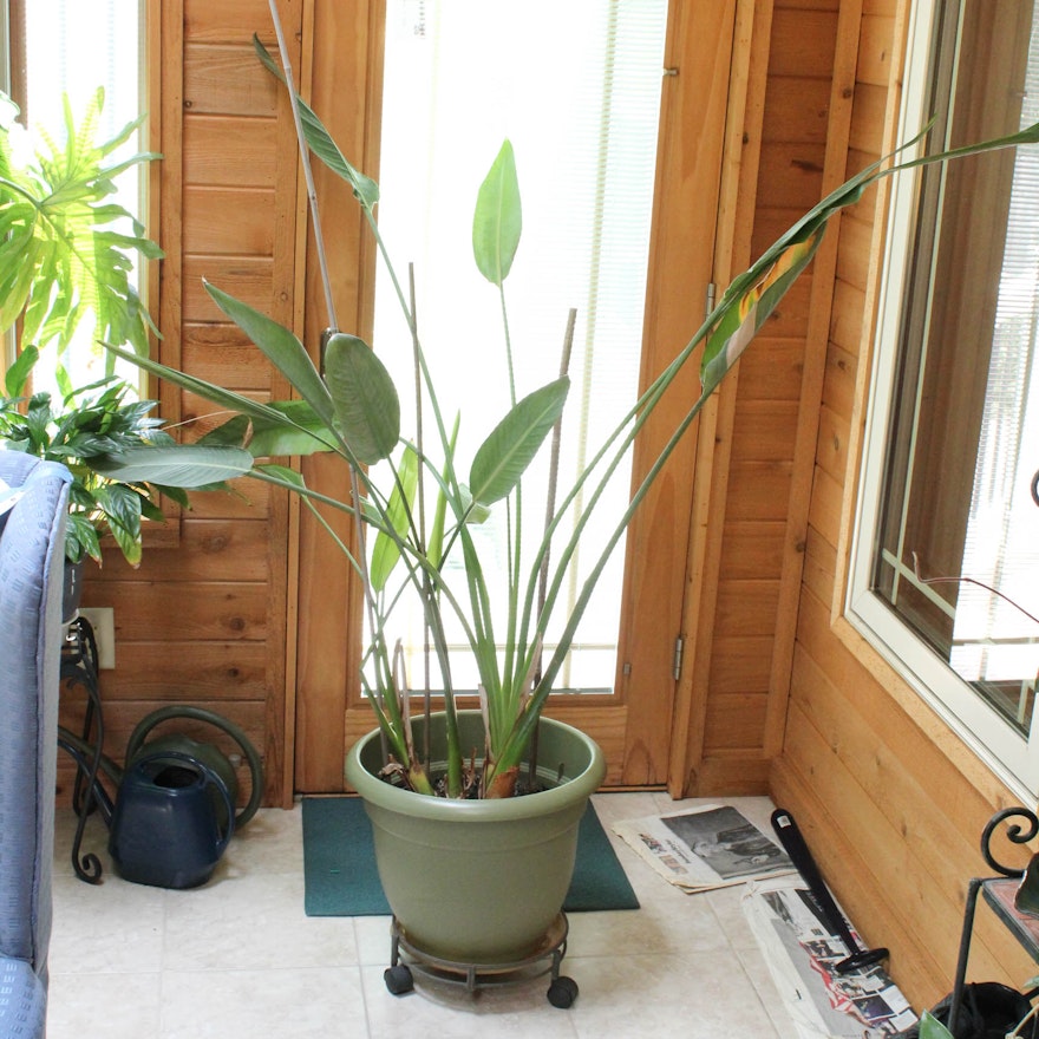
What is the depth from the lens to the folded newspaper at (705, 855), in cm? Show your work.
Edge pixels: (614, 826), (797, 874)
Physical span parallel to the image plane ≈ 37.8 cm
Span in pixels = √((797 − 614)² + (874 − 826)²) = 189 px
Focal length ≈ 1430 px
Depth = focal length × physical span ÷ span in pixels = 1430 × 37.8 ÷ 189 = 286.0 cm
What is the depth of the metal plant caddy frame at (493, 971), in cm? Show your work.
Edge pixels: (385, 988), (575, 981)
Physical span parallel to the image plane ≈ 31.5 cm
Span in pixels = √((575 − 385)² + (988 − 981)²) = 190 px
Depth = focal length × physical span ÷ span in pixels = 1430 × 31.5 ÷ 190 = 237.1 cm
